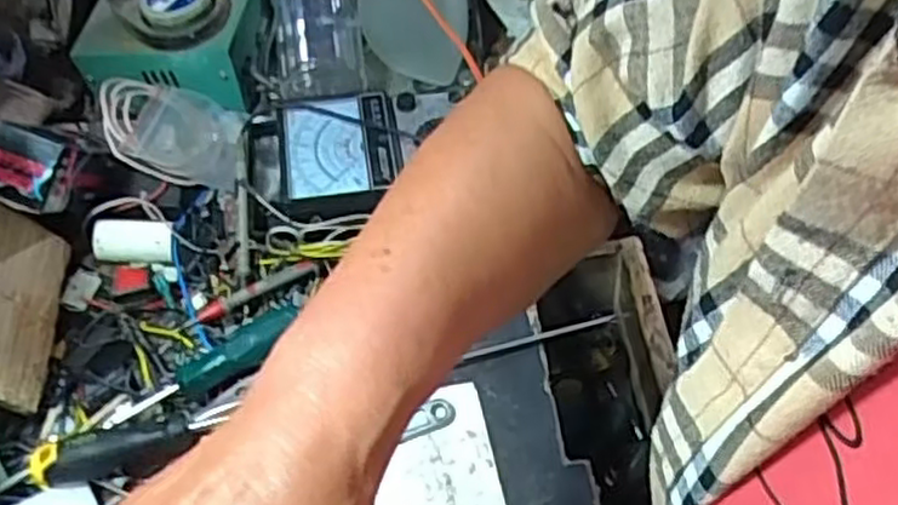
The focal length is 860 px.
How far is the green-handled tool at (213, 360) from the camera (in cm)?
57.8
